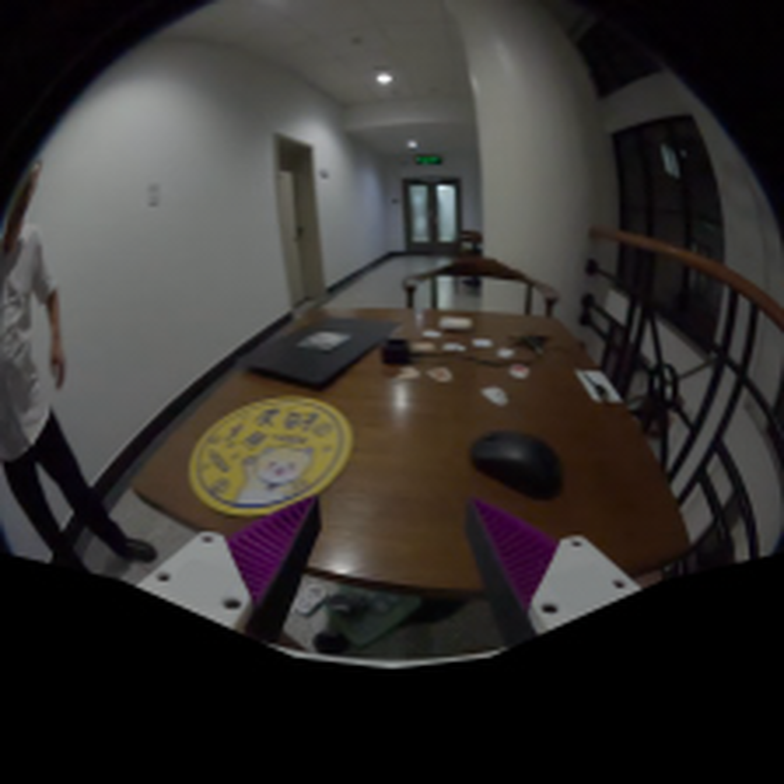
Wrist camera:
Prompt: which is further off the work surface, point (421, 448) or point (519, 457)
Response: point (519, 457)

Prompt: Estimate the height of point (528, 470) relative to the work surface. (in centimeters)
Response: 2.8 centimeters

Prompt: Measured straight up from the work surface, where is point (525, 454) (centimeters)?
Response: 3.6 centimeters

